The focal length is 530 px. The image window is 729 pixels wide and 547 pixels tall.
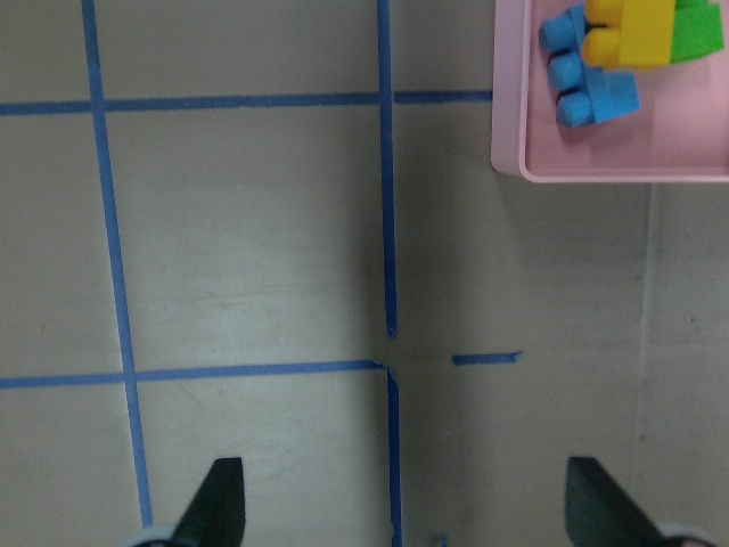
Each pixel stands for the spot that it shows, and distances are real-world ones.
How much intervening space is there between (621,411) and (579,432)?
4.5 cm

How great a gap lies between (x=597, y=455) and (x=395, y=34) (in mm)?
434

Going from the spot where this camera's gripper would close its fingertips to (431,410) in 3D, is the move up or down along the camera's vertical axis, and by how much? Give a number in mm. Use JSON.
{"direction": "down", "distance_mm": 70}

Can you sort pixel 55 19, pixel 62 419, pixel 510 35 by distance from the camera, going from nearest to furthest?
1. pixel 510 35
2. pixel 55 19
3. pixel 62 419

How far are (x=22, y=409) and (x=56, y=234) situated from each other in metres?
0.165

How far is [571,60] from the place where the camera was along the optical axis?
1.402 feet

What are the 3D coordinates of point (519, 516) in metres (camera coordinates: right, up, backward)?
(0.152, -0.240, -0.525)

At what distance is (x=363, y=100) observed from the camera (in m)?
0.444

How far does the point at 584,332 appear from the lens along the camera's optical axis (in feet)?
1.619

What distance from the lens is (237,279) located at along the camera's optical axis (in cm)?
46.6

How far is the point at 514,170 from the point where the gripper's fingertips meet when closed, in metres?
0.294

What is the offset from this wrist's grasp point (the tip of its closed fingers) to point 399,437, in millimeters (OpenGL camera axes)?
(18, -96, -341)

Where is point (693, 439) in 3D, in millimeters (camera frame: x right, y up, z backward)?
(322, -162, -521)

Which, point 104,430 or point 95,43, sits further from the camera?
point 104,430

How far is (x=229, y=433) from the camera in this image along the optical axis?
0.491 metres

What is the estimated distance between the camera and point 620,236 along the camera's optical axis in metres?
0.479

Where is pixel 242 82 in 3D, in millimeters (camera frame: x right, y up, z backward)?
(-104, 159, -436)

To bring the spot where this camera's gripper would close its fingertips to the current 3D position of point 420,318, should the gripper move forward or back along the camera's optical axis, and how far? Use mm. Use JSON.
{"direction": "forward", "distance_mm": 322}

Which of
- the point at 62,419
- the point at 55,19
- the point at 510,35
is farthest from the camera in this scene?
the point at 62,419

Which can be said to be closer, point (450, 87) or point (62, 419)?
point (450, 87)

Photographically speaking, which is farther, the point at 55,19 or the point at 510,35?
the point at 55,19

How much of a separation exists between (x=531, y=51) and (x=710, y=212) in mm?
221

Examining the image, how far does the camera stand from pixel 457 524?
0.522 m

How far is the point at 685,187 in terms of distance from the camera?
18.67 inches

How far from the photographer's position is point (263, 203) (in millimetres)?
455

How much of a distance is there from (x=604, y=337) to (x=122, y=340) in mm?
441
